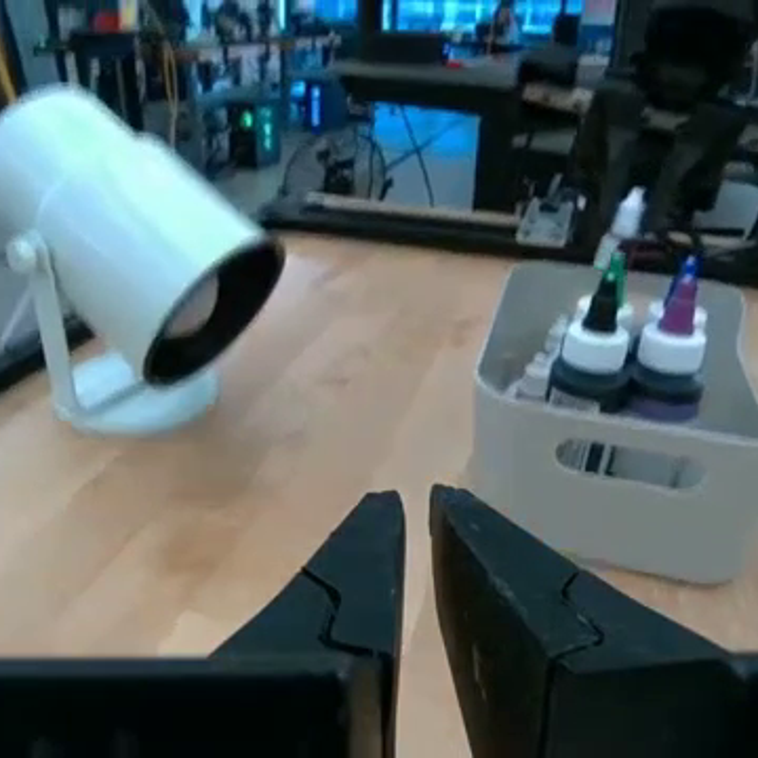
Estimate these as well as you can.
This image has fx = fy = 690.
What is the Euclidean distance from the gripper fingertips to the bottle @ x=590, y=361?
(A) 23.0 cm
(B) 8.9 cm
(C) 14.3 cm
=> (A)
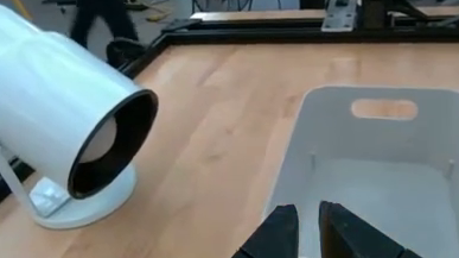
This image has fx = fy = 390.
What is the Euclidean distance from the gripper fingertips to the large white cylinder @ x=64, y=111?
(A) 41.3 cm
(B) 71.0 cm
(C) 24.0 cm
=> (C)
